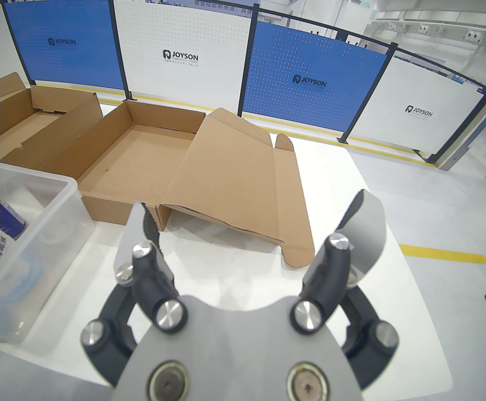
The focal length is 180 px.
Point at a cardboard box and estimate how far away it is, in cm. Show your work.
Position in the image: (225, 174)
Edge pixels: (70, 143), (303, 198)
Span in the image = sqrt((303 - 70)**2 + (198 - 143)**2) = 239 px
Real span ~ 48.2 cm
Depth = focal length * real span / span in the image = 180 * 48.2 / 239 = 36.3 cm
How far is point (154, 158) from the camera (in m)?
0.417
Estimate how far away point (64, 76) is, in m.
2.143
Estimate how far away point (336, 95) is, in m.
2.116
